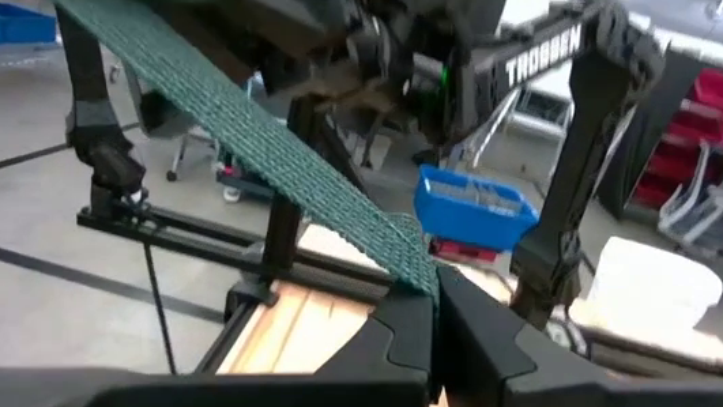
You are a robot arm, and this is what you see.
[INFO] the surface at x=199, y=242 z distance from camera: 0.62 m
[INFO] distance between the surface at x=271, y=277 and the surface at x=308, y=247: 0.11 m
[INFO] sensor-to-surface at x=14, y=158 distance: 2.49 m
